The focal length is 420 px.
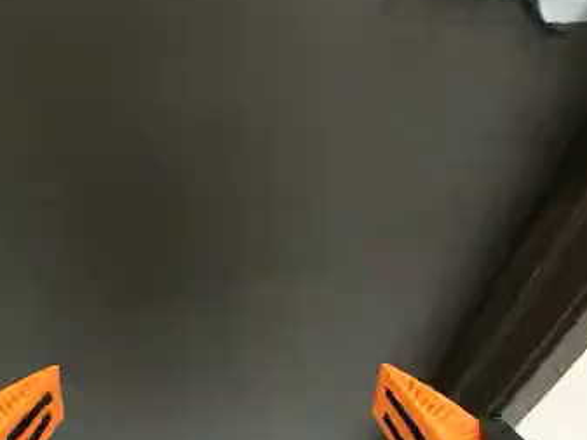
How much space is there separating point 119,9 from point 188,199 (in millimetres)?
145

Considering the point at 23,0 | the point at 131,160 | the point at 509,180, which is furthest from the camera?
the point at 509,180

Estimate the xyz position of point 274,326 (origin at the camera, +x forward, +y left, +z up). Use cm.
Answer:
(46.6, 2.2, -12.1)

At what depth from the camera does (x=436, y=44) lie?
1.147 feet

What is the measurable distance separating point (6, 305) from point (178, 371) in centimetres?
20.9

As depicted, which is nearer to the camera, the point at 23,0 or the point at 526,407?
the point at 23,0

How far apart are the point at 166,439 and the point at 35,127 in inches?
18.17

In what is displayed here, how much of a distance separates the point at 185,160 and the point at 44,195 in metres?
0.121

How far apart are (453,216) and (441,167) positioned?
0.060 metres

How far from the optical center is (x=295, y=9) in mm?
308

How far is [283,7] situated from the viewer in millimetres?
305

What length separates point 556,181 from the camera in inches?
17.56

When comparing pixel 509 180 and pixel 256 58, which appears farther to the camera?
pixel 509 180

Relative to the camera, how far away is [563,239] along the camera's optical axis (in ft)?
1.435

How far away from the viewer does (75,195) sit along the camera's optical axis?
0.325 m

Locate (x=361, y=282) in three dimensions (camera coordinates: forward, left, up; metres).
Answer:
(0.463, -0.070, -0.069)

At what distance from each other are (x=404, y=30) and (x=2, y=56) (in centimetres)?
27.9

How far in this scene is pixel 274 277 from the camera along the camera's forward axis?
1.405 ft

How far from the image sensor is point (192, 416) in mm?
526

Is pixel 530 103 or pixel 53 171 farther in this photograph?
pixel 530 103

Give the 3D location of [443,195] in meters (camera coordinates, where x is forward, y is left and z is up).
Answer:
(0.425, -0.133, 0.019)

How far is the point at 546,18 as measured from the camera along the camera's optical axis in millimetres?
354

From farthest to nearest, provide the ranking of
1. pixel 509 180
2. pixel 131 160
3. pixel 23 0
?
pixel 509 180, pixel 131 160, pixel 23 0
